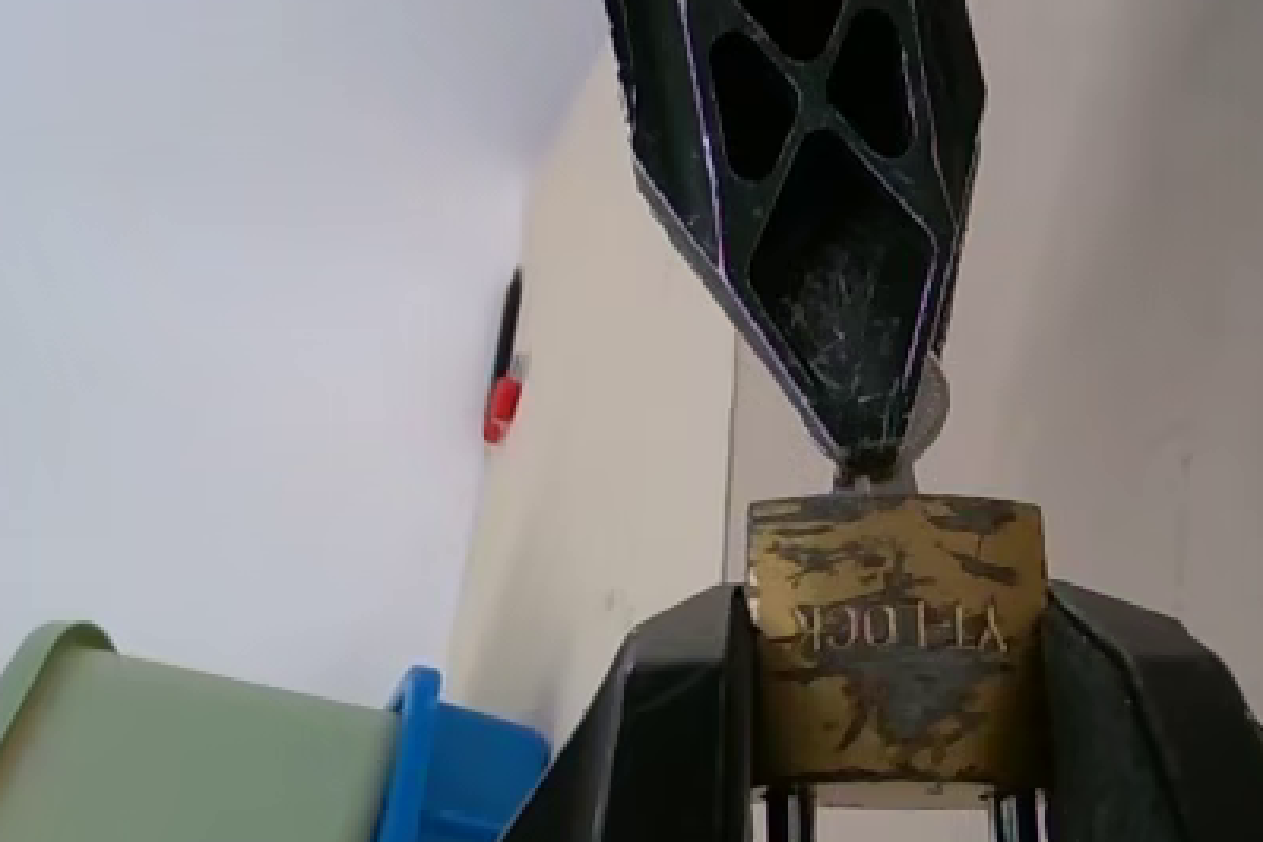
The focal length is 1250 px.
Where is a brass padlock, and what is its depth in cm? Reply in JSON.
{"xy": [897, 606], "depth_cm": 9.2}
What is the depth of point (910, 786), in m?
0.09
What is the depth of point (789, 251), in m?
0.10
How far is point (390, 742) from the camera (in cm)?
45.9
